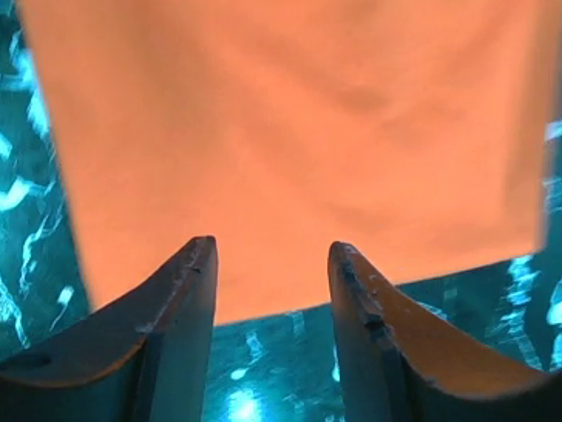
**Question:** Suppose you drive the end effector forward by 20 cm. Would you still come up short of the orange cloth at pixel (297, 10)?
[A] Yes
[B] No
**Answer:** [B]

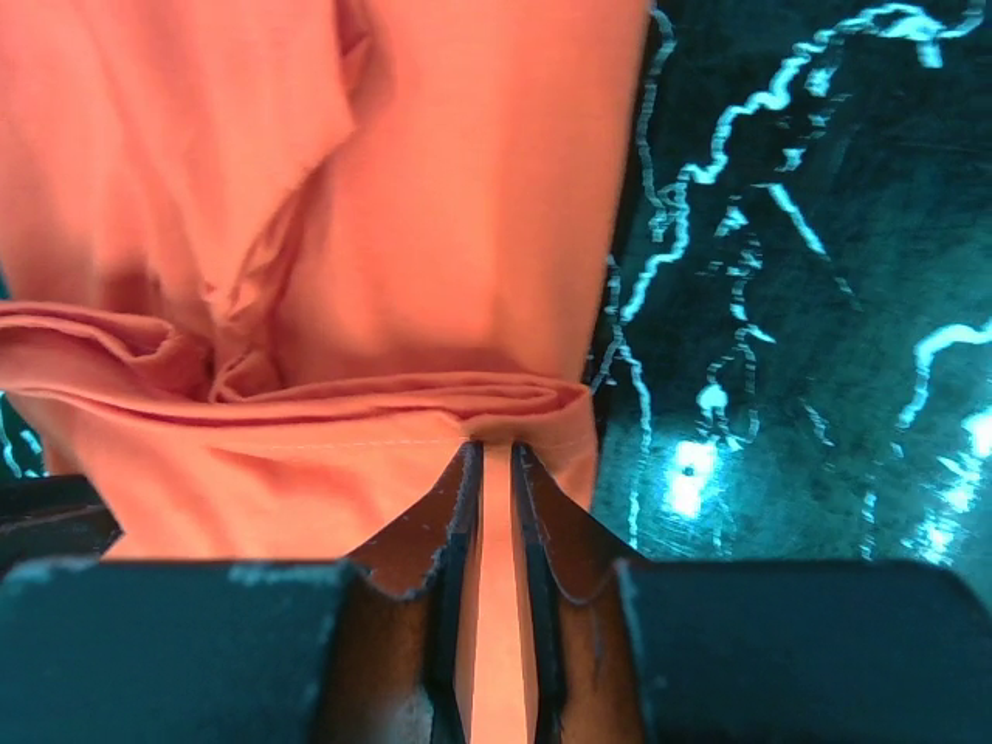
**Question:** Suppose you drive the end effector forward by 10 cm. Would you still come up short of the orange cloth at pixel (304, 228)?
[A] No
[B] Yes
**Answer:** [A]

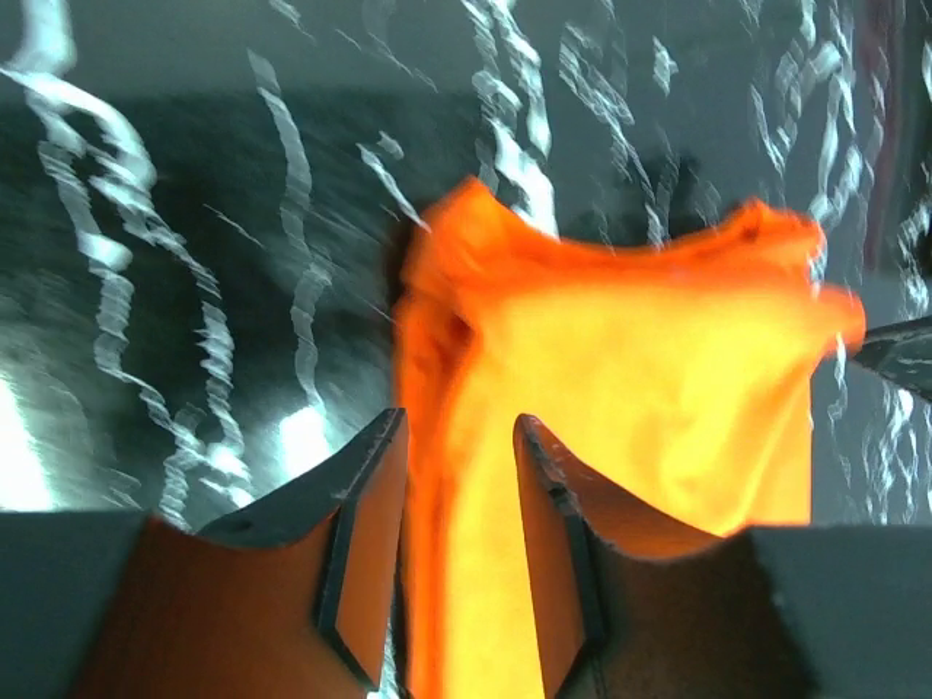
**Question:** Suppose you drive the end effector forward by 7.4 cm. Would you still come up short of the orange cloth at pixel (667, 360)?
[A] Yes
[B] No
**Answer:** [B]

